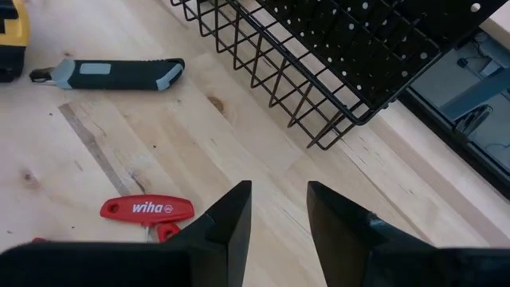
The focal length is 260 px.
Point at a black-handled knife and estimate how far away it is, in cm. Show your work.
Position in the image: (78, 74)
Opposite edges: (107, 60), (107, 89)
Size in pixels = 89 - 60 = 29 px
Real size: about 3.1 cm
Distance = focal length * real size / size in pixels = 260 * 3.1 / 29 = 27.8 cm
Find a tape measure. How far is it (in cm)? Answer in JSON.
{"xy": [14, 25], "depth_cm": 23.0}
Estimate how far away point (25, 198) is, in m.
0.217
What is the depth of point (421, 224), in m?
0.291
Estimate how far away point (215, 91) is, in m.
0.308
